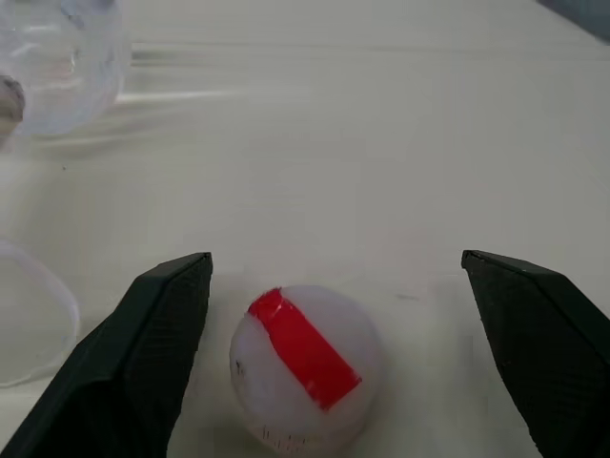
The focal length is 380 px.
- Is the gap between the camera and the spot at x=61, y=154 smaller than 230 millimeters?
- yes
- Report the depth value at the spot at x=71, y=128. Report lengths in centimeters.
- 15.7 centimeters
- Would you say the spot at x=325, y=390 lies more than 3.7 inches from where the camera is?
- no
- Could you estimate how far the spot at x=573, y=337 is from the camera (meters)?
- 0.061 meters
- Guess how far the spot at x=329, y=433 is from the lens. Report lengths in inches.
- 3.0 inches
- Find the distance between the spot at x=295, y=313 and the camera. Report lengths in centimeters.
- 8.3 centimeters
